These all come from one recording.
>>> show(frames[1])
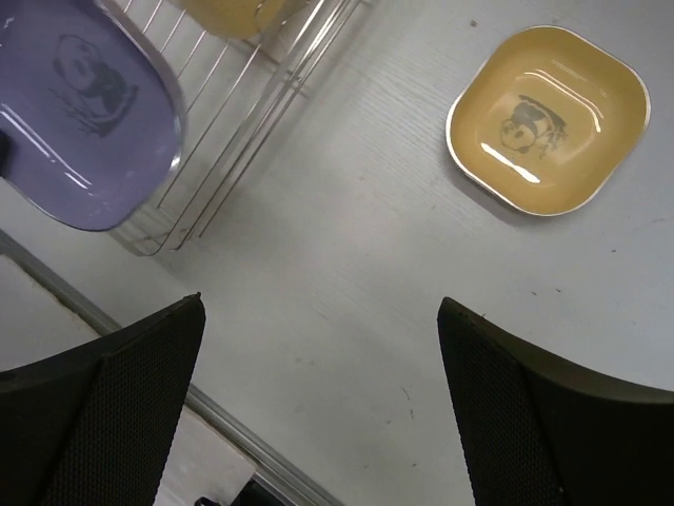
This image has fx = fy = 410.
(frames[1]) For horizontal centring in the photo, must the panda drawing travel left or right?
Left.

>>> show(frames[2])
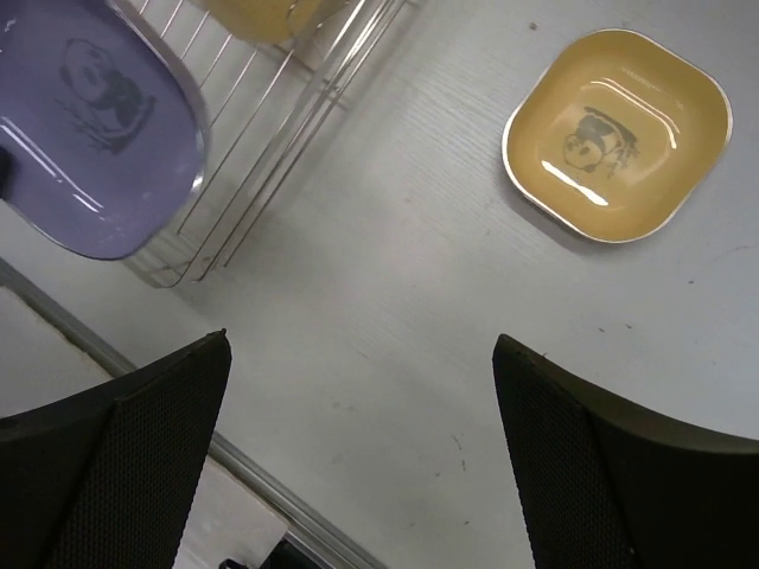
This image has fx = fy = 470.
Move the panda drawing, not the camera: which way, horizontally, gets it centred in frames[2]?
Left.

